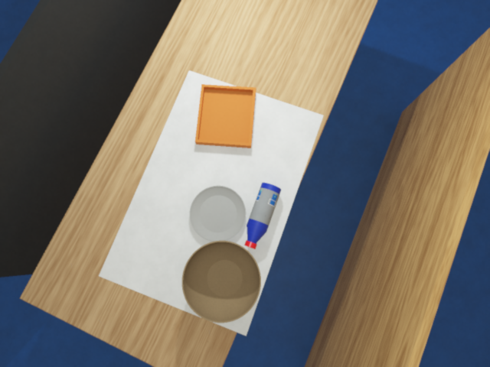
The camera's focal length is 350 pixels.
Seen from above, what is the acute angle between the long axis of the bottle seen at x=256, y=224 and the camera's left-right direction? ~70°.
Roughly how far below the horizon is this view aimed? ~78°.
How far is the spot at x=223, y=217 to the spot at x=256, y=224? ~0.102 metres.
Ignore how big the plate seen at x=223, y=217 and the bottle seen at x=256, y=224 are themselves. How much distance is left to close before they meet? ~0.010 metres.
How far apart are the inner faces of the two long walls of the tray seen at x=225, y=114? ~0.137 metres.
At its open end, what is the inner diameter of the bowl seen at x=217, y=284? ~0.176 metres.
